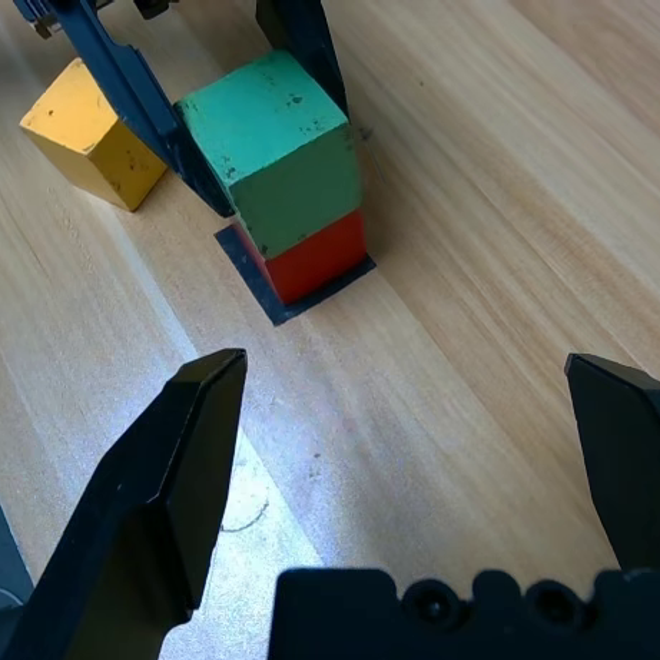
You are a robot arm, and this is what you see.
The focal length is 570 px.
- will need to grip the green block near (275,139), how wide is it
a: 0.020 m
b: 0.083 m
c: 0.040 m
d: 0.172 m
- c
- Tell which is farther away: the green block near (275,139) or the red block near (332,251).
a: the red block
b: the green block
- a
